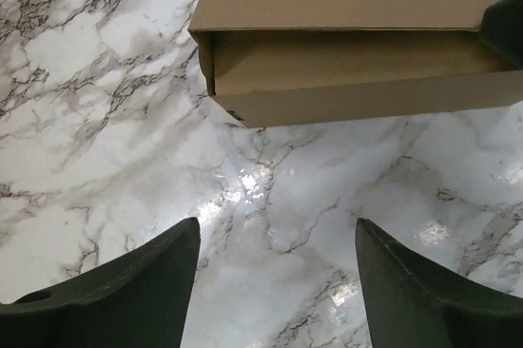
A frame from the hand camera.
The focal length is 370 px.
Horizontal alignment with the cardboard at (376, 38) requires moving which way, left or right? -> Right for the cardboard.
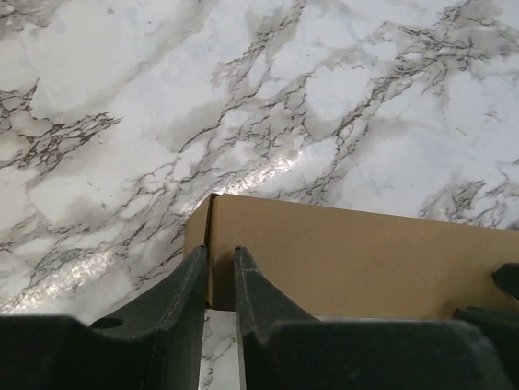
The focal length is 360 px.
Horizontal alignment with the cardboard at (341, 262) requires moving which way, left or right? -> Right for the cardboard.
